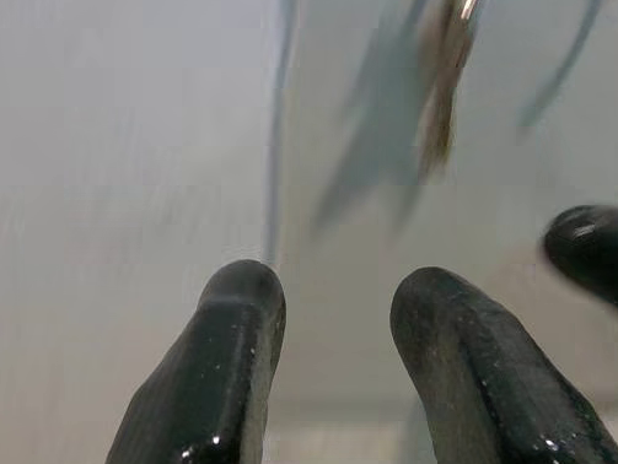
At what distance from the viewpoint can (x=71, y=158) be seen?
0.156m

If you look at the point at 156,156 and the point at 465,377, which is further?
the point at 156,156

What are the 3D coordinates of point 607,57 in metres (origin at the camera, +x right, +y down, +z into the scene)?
(0.104, -0.061, 0.176)

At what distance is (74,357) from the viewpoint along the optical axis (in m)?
0.171

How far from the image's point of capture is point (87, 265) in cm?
16.5

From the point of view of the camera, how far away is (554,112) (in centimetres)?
17.8

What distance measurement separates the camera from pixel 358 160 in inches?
6.74

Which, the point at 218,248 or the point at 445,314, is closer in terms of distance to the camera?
the point at 445,314

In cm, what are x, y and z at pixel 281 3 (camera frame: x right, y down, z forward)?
(-0.8, -7.1, 15.6)

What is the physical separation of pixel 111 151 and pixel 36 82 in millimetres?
29

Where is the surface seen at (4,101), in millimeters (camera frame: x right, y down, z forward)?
(-92, -39, 149)

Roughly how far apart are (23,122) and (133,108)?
0.108ft

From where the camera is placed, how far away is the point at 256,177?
168 millimetres

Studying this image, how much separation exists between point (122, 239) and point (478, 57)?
5.26 inches

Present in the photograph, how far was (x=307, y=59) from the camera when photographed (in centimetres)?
16.1

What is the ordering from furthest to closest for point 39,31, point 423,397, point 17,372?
point 17,372 → point 39,31 → point 423,397

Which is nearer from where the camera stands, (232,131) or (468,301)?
(468,301)

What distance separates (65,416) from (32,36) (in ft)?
0.418

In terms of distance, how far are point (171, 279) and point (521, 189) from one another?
12.9cm

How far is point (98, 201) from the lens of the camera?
0.161 m

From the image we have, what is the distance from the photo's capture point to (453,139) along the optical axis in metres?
0.174

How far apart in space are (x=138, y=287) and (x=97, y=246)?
19mm

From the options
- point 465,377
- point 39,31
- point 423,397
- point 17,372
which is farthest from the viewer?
point 17,372
